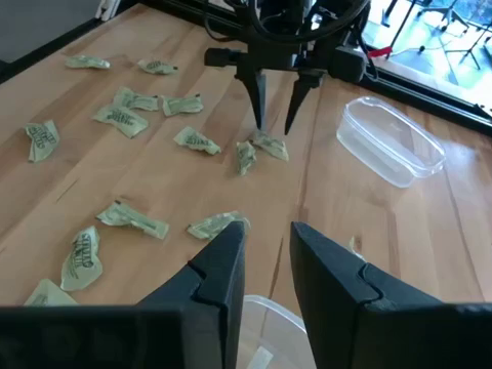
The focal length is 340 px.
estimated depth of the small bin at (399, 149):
45.6 cm.
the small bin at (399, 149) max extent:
14.0 cm.
